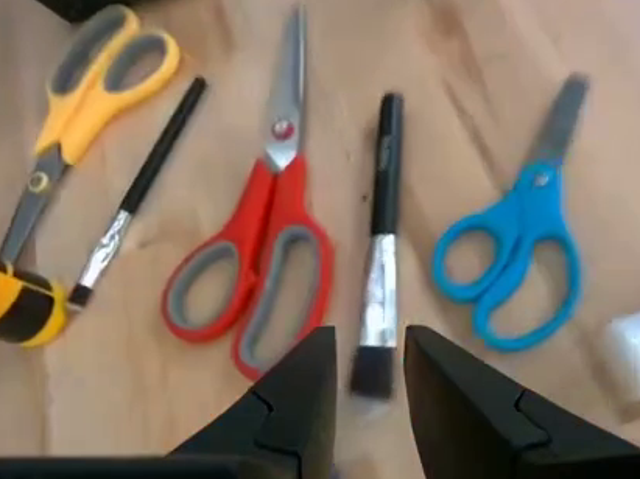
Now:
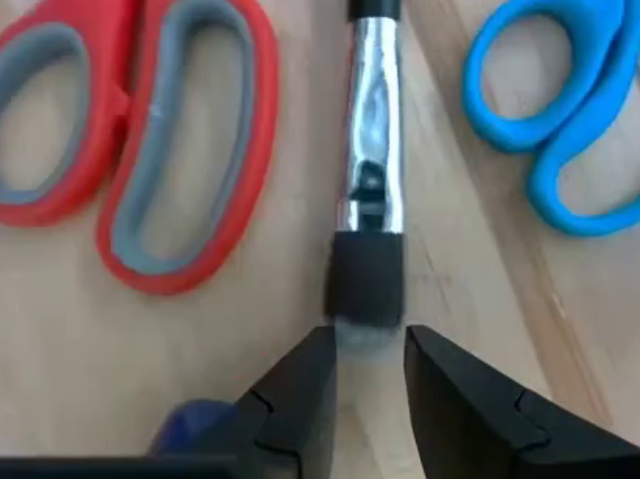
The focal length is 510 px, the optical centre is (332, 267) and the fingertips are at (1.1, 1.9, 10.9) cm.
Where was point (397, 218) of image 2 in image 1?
[393, 339]
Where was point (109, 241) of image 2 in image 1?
[238, 350]
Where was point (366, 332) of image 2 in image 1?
[377, 403]
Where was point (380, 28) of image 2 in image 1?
[384, 238]
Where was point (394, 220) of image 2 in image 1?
[392, 339]
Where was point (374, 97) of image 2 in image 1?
[382, 276]
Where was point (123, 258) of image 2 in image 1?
[244, 360]
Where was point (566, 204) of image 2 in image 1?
[495, 332]
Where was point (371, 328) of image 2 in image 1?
[379, 401]
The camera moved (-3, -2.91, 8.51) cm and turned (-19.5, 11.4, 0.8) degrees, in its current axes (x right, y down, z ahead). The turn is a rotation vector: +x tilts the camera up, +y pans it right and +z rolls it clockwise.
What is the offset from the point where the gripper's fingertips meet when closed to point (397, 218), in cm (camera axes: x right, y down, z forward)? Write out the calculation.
Same point in image 1: (393, 339)
Lens distortion: small
With the camera's turn undone = (393, 339) rotated by (19.5, -11.4, -0.8) degrees = (290, 163)
Parallax in x = 290 - 397 = -107 px
Pixels from centre = 290 - 332 = -42 px
Depth = (focal length × move right - pixels from centre × move ahead) / parallax = (510 × (-3) - (-42) × 8.51) / (-107) = (-1530 - (-357.42)) / (-107) = -1172.58 / (-107) = 11.0 cm
Right of the camera = (x - centre x) × depth / focal length = (397 - 332) × 11.0 / 510 = 1.4 cm
Down from the camera = (y - centre y) × depth / focal length = (218 - 267) × 11.0 / 510 = -1.1 cm
From the fingertips = (right, down, depth) - fingertips = (1.4, -1.1, 11.0) - (1.1, 1.9, 10.9) = (0.3, -3.0, 0.1) cm
Is that point where the fingertips would close? no
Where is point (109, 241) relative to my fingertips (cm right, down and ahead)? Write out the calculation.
Same point in image 1: (238, 350)
Lens distortion: small
With the camera's turn undone = (238, 350) rotated by (19.5, -11.4, -0.8) degrees = (126, 176)
Parallax in y = 176 - 241 = -65 px
Pixels from centre = 176 - 267 = -91 px
Depth = (focal length × move down - pixels from centre × move ahead) / parallax = (510 × (-2.91) - (-91) × 8.51) / (-65) = (-1484.1 - (-774.41)) / (-65) = -709.69 / (-65) = 10.9 cm
Right of the camera = (x - centre x) × depth / focal length = (109 - 332) × 10.9 / 510 = -4.8 cm
Down from the camera = (y - centre y) × depth / focal length = (241 - 267) × 10.9 / 510 = -0.6 cm
From the fingertips = (right, down, depth) - fingertips = (-4.8, -0.6, 10.9) - (1.1, 1.9, 10.9) = (-5.9, -2.5, 0.0) cm
Is that point where the fingertips would close? no
